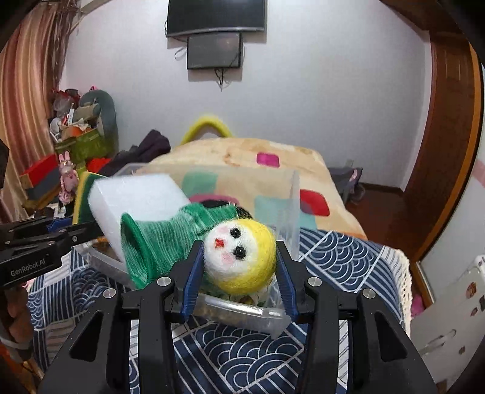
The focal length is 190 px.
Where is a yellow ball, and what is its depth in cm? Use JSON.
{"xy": [239, 248], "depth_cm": 10.1}
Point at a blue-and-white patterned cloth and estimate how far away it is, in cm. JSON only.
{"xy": [221, 358], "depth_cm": 11.8}
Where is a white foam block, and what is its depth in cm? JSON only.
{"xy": [154, 197], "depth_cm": 16.0}
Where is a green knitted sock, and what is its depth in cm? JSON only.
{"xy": [154, 246], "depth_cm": 10.0}
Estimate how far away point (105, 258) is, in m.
0.12
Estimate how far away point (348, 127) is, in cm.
129.4
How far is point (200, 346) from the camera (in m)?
0.13
